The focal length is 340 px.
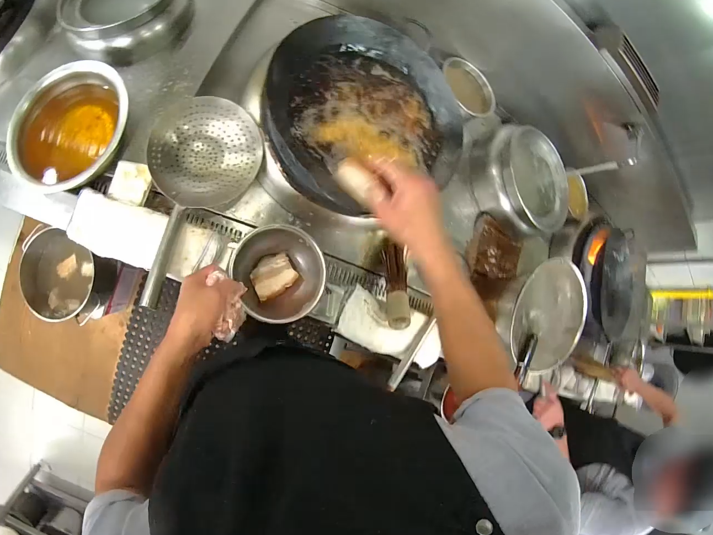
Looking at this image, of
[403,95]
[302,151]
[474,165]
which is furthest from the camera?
[474,165]

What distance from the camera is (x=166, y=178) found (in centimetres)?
60.2

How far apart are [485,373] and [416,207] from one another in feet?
0.81

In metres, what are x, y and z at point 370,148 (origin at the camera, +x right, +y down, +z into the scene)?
(0.033, -0.240, 0.661)

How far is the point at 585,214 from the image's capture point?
112.1 centimetres

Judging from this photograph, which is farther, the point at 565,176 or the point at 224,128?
the point at 565,176

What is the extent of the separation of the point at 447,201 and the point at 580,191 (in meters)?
0.61

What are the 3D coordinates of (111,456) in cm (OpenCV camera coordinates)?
(-30.6, 24.5, 30.1)

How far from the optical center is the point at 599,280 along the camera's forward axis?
3.572 feet

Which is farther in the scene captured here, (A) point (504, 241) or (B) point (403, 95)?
(A) point (504, 241)

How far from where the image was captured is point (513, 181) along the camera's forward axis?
2.881ft

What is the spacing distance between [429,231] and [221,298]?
296mm

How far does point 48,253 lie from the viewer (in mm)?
690

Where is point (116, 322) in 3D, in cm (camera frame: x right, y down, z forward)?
(-104.3, 23.7, 120.7)

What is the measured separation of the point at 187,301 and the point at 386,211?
296 mm

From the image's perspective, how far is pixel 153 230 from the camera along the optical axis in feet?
1.88

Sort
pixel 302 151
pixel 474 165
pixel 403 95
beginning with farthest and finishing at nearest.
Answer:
pixel 474 165
pixel 403 95
pixel 302 151

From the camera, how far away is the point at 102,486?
27.9 cm

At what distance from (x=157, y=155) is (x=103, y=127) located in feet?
0.64

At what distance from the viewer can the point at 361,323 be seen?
2.472 ft

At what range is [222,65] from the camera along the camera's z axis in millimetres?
737

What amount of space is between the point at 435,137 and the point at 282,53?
0.39 m
